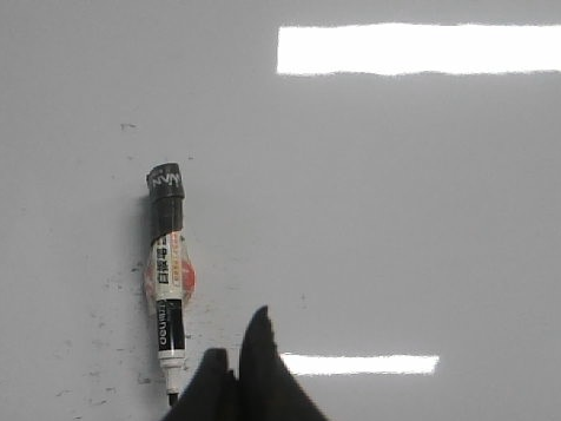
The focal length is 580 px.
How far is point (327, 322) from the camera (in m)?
0.348
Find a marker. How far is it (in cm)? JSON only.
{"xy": [170, 277], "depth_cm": 32.3}
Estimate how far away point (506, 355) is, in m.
0.349
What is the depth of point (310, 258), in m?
0.357
